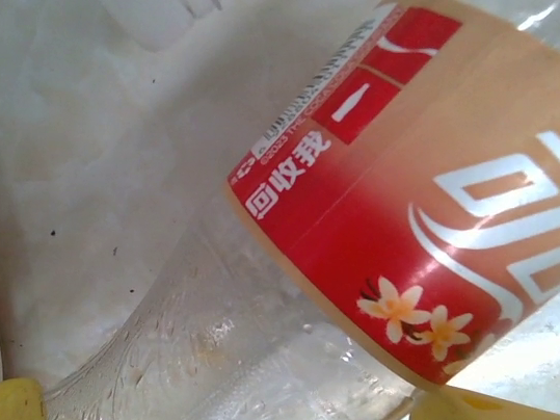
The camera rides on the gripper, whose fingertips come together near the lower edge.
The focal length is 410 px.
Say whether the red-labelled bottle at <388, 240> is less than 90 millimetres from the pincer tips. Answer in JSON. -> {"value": true}
